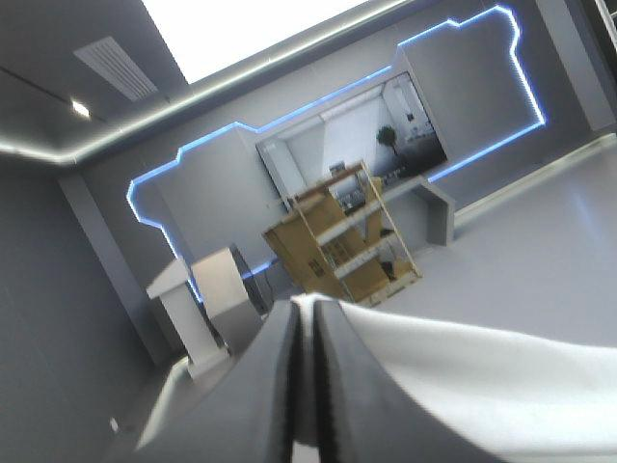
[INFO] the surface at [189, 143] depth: 6.06 metres.
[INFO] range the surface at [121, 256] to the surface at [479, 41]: 5.07 metres.
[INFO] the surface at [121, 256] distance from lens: 6.01 metres.
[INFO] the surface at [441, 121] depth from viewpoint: 5.50 metres.
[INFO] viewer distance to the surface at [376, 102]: 5.59 metres.
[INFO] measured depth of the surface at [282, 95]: 5.76 metres.
